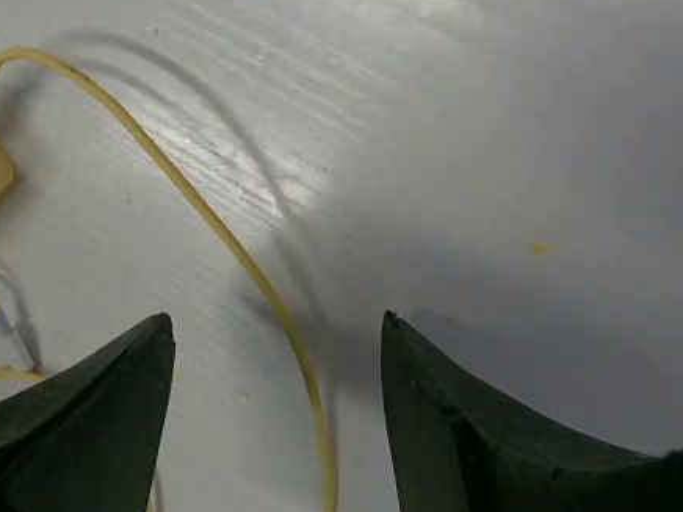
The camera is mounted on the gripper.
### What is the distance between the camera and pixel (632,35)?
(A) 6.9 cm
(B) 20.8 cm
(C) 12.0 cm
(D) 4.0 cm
C

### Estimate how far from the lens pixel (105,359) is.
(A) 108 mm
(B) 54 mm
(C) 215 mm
A

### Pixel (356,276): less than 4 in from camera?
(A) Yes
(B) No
B

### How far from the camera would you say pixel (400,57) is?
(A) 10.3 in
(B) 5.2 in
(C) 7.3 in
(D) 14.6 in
B

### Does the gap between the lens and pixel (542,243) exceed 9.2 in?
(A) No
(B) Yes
A

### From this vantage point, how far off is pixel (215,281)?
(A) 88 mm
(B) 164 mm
B

